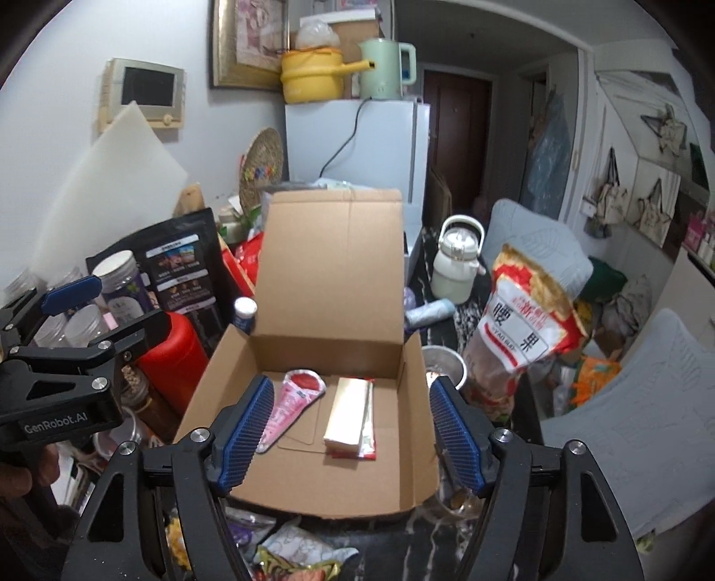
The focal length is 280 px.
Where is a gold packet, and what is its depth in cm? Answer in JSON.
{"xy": [346, 416], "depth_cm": 33.9}
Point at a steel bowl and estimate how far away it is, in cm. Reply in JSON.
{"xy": [443, 364], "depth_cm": 43.8}
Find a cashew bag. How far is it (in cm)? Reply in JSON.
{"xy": [519, 331], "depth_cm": 30.8}
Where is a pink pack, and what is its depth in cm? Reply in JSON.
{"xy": [291, 402], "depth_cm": 39.2}
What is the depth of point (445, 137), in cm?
302.3
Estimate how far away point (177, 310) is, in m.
0.368
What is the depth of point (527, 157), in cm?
214.0
